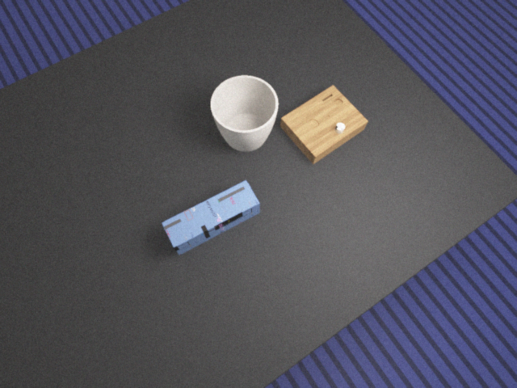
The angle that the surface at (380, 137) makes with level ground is 0 degrees.
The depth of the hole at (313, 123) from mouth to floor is 0.3 centimetres.
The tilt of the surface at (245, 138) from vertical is 6 degrees.
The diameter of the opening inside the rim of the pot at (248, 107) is 13.4 centimetres.
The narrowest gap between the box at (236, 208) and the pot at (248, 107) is 8.6 centimetres.
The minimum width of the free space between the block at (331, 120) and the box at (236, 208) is 16.5 centimetres.
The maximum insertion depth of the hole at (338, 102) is 0.6 centimetres.
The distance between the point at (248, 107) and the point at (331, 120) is 20.0 centimetres.
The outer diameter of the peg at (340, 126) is 2.0 centimetres.
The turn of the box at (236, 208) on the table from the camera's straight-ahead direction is 60 degrees.
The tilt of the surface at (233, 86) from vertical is 4 degrees.
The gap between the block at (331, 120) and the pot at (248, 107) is 2.4 centimetres.
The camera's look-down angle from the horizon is 68 degrees.
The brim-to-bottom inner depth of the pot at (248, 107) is 11.4 centimetres.
